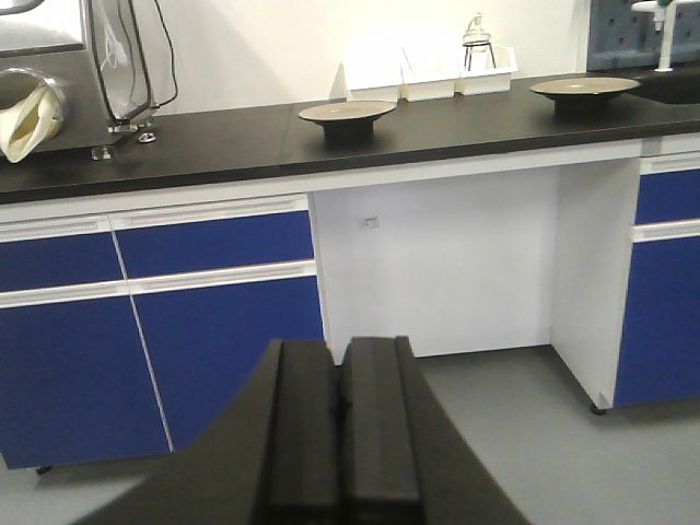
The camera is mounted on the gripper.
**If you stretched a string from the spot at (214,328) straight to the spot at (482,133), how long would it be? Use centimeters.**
69.6 cm

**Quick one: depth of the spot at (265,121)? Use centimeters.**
144.9 cm

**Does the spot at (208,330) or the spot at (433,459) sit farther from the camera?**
The spot at (208,330)

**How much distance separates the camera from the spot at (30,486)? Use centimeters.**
133.3 cm

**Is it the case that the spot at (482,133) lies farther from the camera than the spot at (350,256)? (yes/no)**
No

